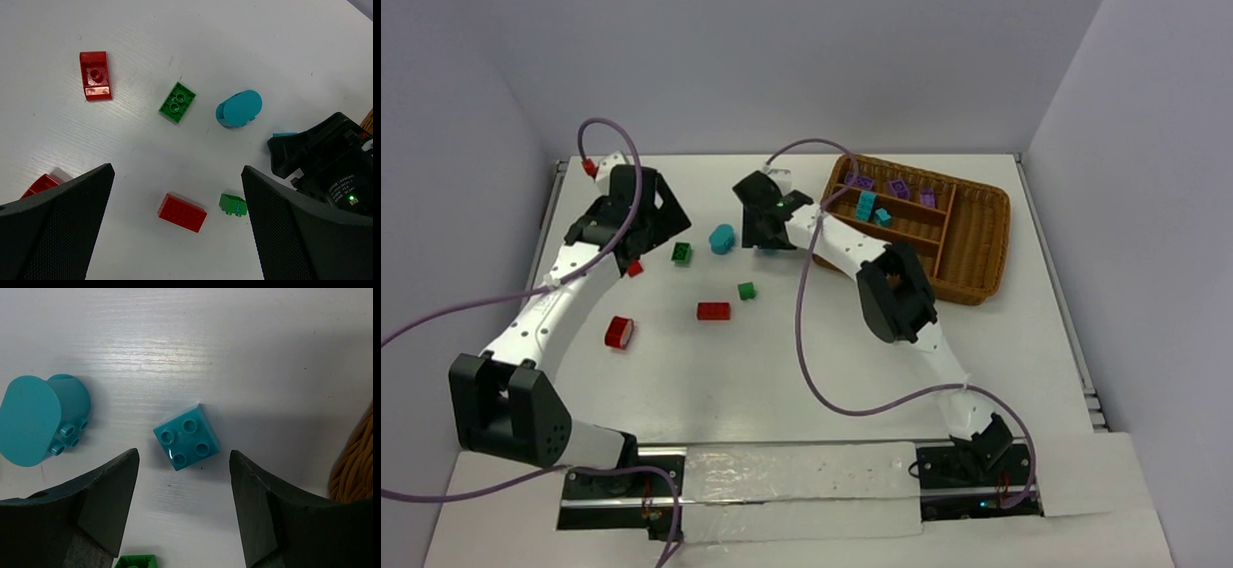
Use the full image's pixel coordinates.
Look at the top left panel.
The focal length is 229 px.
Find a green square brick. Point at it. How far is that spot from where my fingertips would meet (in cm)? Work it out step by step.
Where the fingertips would meet: at (176, 168), depth ≈ 14.9 cm
Green square brick: at (177, 102), depth ≈ 31.0 cm
Ahead = object depth - fingertip depth = 31.0 - 14.9 = 16.1 cm
Right of the fingertips ≈ -0.5 cm
Down from the fingertips ≈ -7.0 cm
Straight-line distance = √(ahead² + right² + down²) = √(16.1² + (-0.5)² + (-7.0)²) = 17.6 cm
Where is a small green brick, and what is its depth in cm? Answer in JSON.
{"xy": [233, 204], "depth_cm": 32.3}
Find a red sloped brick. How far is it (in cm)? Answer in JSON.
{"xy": [94, 75], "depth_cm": 28.6}
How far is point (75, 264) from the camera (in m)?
0.102
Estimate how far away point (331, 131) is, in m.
0.230
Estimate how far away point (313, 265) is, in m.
0.068
